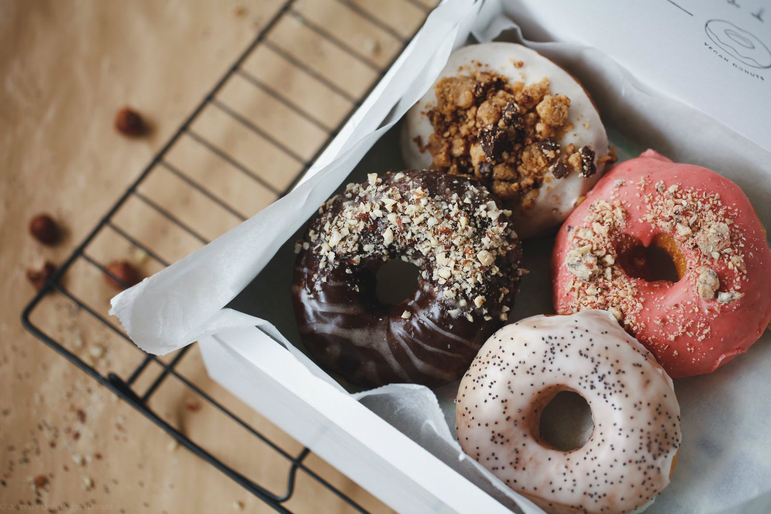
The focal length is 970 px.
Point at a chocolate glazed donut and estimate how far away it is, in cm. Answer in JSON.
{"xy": [442, 292], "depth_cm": 37.5}
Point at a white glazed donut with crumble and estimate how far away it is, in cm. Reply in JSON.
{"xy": [513, 128], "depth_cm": 39.0}
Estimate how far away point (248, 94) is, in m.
0.525
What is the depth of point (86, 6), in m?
0.532
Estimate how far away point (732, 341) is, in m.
0.374
